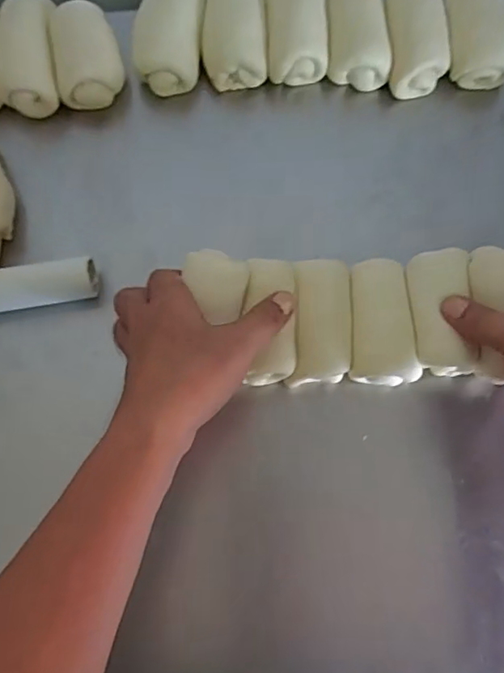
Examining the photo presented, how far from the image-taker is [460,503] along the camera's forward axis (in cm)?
41.7

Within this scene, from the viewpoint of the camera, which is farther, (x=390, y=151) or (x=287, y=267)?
(x=390, y=151)

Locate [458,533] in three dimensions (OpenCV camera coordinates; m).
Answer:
(0.153, 0.146, 0.410)

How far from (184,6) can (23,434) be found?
0.37 metres

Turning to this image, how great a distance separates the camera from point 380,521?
1.364 ft

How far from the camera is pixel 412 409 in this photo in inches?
17.08

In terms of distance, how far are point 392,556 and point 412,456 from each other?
2.98 inches

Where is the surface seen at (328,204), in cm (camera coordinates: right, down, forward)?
(6.5, -11.1, 47.0)

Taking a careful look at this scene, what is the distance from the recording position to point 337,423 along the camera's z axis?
437mm

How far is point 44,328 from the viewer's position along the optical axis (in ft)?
1.44

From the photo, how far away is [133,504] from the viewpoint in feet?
0.91

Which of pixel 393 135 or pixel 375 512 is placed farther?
pixel 393 135

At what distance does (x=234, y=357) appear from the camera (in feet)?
1.03

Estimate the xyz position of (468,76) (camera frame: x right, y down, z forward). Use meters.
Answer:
(0.183, -0.220, 0.474)

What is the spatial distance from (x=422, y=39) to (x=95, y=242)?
1.041 ft

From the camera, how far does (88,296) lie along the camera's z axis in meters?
0.42

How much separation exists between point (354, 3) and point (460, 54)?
98mm

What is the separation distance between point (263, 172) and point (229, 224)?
0.187 feet

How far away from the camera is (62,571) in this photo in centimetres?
25.0

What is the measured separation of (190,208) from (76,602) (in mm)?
319

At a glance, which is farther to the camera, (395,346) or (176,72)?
(176,72)
